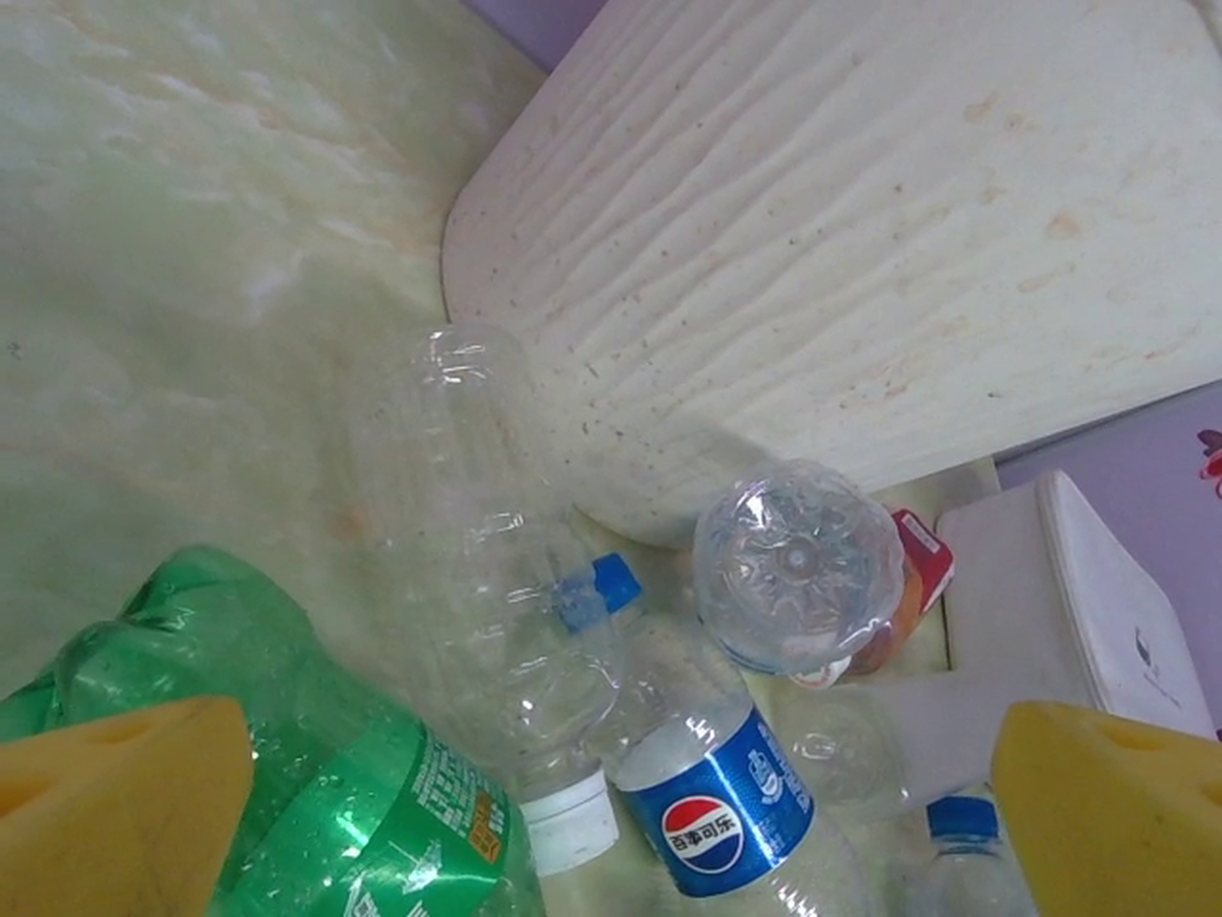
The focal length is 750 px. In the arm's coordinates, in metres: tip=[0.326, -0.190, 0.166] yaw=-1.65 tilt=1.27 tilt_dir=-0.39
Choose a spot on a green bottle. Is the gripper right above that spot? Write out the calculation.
Green bottle: at (327, 767)
Spot straight below the gripper: (302, 794)
Offset right in the image ≈ 0.005 m
Offset up in the image ≈ 0.005 m
Image right, in the arm's axes = (cos(yaw), sin(yaw)) = (cos(-1.65), sin(-1.65)) = (-0.079, -0.997)
Image up, in the arm's axes = (-sin(yaw), cos(yaw)) = (0.997, -0.079)
Move = offset right · image right + offset up · image up = 0.005 · (-0.079, -0.997) + 0.005 · (0.997, -0.079) = (0.005, -0.005) m
New position = tip + move = (0.326, -0.190) + (0.005, -0.005) = (0.331, -0.195) m
Distance to move = √(0.005² + (-0.005)²) = 0.007 m
Lined up (within 0.02 m)? 0.007 < 0.02, so yes
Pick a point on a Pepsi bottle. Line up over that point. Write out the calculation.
Pepsi bottle: at (716, 824)
Spot straight below the gripper: (302, 794)
Offset right in the image ≈ 0.143 m
Offset up in the image ≈ 0.015 m, ignoring height (the point only appears below the landing spot because of the viewpoint)
Image right, in the arm's axes = (cos(yaw), sin(yaw)) = (cos(-1.65), sin(-1.65)) = (-0.079, -0.997)
Image up, in the arm's axes = (-sin(yaw), cos(yaw)) = (0.997, -0.079)
Move = offset right · image right + offset up · image up = 0.143 · (-0.079, -0.997) + 0.015 · (0.997, -0.079) = (0.004, -0.144) m
New position = tip + move = (0.326, -0.190) + (0.004, -0.144) = (0.330, -0.334) m
Distance to move = √(0.004² + (-0.144)²) = 0.144 m
Lined up before the move (within 0.02 m)? 0.144 ≥ 0.02, so no
